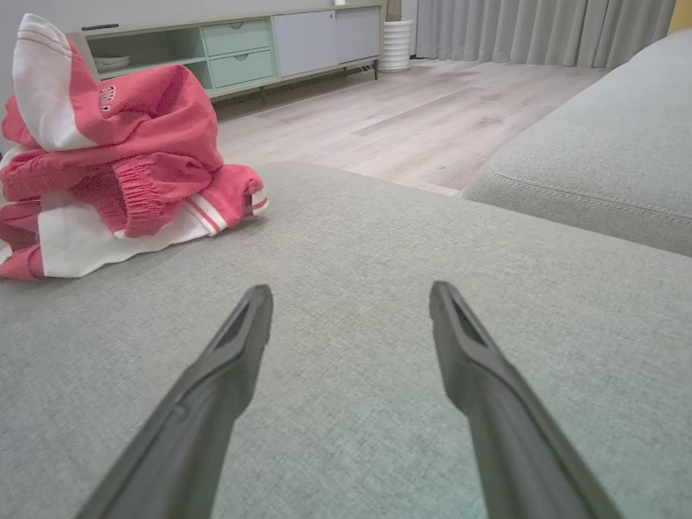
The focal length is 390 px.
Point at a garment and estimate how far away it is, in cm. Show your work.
Location: (117, 164)
Edges: (14, 147), (265, 206)
Size in pixels = sqrt((265 - 14)**2 + (206 - 147)**2) = 258 px
Physical size ~ 19.5 cm
Distance from the camera = focal length * physical size / size in pixels = 390 * 19.5 / 258 = 29.5 cm
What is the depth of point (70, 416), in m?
0.178
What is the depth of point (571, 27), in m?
2.923
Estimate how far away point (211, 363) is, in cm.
8.2
